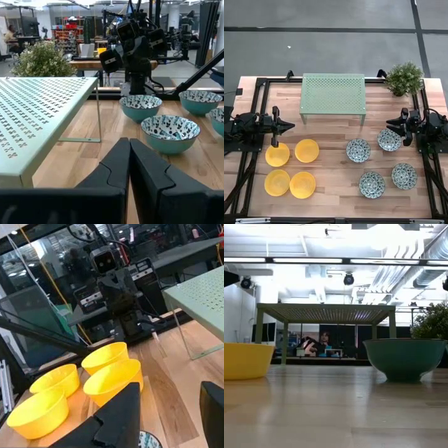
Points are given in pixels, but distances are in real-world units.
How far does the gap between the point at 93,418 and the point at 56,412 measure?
46.3 cm

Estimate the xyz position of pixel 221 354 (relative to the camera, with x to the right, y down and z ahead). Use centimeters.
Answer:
(21.4, 3.6, 48.7)

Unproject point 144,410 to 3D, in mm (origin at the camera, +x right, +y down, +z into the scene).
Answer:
(55, 125, 432)

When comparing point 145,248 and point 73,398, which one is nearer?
point 73,398

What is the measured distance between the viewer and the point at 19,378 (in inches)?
31.20

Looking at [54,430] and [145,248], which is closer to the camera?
[54,430]

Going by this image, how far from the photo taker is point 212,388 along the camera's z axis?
0.298ft

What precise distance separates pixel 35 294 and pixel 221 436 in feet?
9.19

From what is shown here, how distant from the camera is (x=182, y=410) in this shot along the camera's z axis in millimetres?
385

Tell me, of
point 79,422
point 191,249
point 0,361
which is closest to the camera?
point 79,422

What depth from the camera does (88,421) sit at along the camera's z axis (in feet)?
0.23

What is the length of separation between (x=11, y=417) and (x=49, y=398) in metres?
0.08

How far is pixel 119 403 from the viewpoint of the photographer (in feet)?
0.27

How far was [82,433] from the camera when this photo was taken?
6.4cm

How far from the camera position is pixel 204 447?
0.30 m

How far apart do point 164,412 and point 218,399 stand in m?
0.34

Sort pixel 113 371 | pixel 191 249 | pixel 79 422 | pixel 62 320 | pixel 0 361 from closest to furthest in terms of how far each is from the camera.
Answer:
pixel 79 422 < pixel 113 371 < pixel 0 361 < pixel 191 249 < pixel 62 320

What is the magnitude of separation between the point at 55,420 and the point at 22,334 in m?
0.34

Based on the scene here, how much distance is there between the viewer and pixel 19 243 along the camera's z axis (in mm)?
2910

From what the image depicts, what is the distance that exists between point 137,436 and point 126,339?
2.225 feet

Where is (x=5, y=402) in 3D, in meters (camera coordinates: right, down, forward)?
(-0.277, 0.176, 0.723)

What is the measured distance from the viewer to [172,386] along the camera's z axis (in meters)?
0.46

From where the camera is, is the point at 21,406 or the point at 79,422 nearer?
the point at 79,422
